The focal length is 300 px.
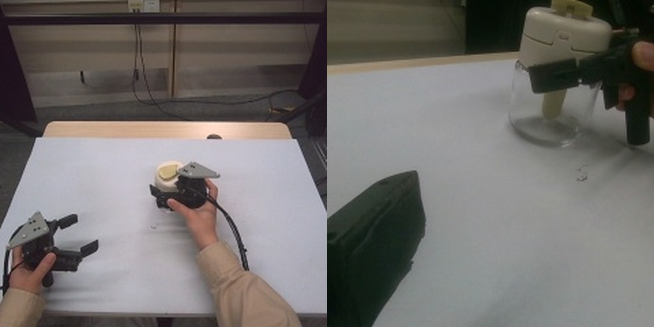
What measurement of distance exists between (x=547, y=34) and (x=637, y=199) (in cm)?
15.6

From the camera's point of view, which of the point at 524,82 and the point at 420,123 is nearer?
the point at 524,82

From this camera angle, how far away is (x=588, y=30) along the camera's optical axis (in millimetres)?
229

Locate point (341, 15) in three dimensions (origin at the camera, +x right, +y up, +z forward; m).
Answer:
(-0.650, 0.652, 1.391)

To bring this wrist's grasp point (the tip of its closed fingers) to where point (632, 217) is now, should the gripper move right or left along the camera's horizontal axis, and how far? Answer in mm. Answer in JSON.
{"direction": "right", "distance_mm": 85}

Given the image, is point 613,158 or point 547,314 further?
point 613,158

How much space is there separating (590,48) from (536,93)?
5.8 cm

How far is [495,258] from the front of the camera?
175 millimetres

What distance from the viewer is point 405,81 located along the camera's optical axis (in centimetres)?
38.7

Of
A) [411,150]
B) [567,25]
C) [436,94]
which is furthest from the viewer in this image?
[436,94]

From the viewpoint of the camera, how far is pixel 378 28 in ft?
4.943

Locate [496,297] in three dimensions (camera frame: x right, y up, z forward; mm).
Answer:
(4, -70, 154)

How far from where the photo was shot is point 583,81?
0.763 feet

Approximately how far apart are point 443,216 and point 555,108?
137 mm

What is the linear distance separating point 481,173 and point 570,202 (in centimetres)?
7.4

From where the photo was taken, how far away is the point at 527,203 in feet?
0.713

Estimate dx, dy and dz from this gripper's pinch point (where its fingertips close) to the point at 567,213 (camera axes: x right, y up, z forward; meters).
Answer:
(0.033, -0.029, 0.102)

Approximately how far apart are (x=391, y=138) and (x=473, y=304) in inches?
6.75

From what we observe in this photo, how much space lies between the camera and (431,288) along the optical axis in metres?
0.156

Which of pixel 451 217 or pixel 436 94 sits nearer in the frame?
pixel 451 217

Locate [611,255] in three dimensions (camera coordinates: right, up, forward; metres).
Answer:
(0.078, -0.060, 0.183)

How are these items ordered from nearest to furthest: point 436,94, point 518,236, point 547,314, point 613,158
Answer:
point 547,314
point 518,236
point 613,158
point 436,94

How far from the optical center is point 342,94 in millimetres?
333

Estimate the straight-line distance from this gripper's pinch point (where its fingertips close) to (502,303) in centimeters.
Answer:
7.8

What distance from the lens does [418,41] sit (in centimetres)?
166.7

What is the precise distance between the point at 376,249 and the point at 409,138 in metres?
0.214

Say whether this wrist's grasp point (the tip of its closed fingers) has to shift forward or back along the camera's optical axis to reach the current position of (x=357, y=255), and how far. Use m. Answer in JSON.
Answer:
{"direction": "back", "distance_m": 0.048}
